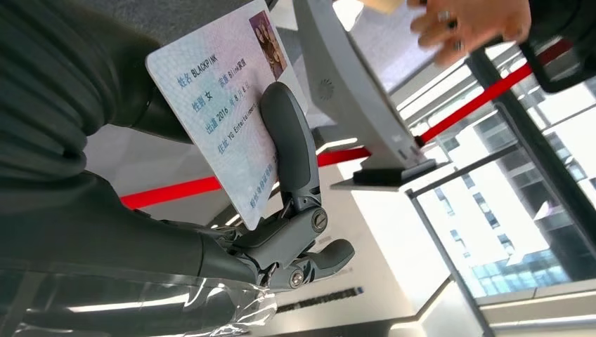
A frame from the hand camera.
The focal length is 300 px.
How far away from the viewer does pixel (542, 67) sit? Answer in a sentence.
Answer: Pixel (542, 67) sits about 84.2 centimetres away.
